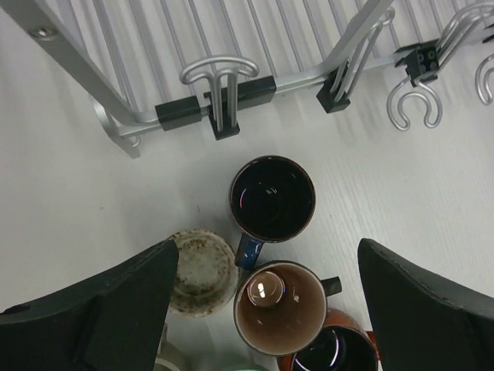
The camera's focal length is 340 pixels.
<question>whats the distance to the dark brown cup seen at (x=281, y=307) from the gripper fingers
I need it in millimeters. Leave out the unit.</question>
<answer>169</answer>
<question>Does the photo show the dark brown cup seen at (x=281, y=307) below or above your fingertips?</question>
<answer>below</answer>
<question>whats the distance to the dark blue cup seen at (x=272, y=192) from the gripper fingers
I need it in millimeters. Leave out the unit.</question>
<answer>161</answer>
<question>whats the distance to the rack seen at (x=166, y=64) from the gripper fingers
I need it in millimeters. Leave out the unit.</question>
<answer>240</answer>
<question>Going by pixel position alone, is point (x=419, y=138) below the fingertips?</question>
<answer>no</answer>
